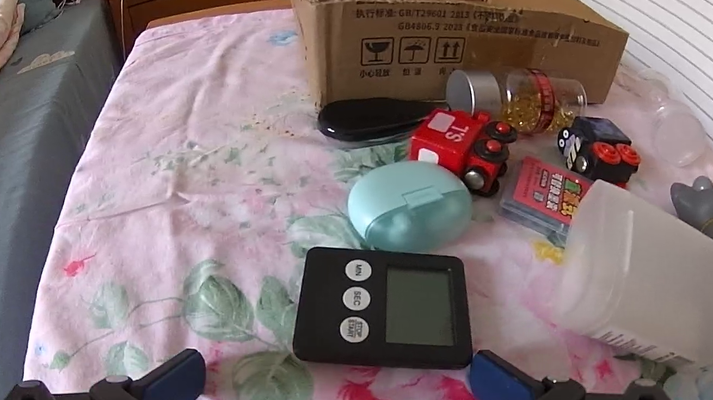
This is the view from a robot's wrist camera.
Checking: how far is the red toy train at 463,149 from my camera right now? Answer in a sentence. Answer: Relative to the camera, the red toy train at 463,149 sits at a depth of 19 centimetres.
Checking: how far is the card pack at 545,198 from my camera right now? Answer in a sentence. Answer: Relative to the camera, the card pack at 545,198 sits at a depth of 19 centimetres.
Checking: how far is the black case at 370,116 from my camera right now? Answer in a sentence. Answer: Relative to the camera, the black case at 370,116 sits at a depth of 23 centimetres.
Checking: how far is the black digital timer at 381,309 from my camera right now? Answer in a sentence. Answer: Relative to the camera, the black digital timer at 381,309 sits at a depth of 16 centimetres.
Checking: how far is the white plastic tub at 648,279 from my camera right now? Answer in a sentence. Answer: Relative to the camera, the white plastic tub at 648,279 sits at a depth of 12 centimetres.
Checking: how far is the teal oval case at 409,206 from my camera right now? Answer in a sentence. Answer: Relative to the camera, the teal oval case at 409,206 sits at a depth of 17 centimetres.
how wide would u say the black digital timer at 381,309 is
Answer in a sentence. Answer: To fit around the black digital timer at 381,309, the fingers should spread 7 centimetres.
